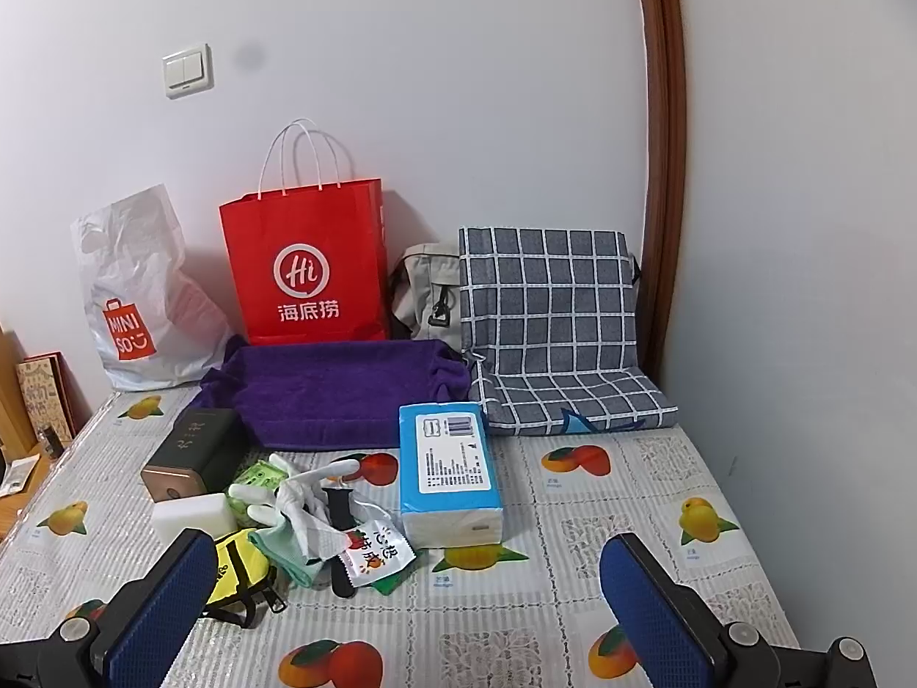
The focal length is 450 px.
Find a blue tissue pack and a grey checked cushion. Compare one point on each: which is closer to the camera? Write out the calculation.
Blue tissue pack: pixel (451, 506), depth ~ 38.2 cm
Grey checked cushion: pixel (549, 327), depth ~ 62.0 cm
Comparison: 38.2 < 62.0
Answer: blue tissue pack
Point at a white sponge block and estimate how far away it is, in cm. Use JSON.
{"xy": [207, 513], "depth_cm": 39.8}
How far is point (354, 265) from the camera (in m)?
0.636
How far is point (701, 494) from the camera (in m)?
0.431
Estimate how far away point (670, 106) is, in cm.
54.3
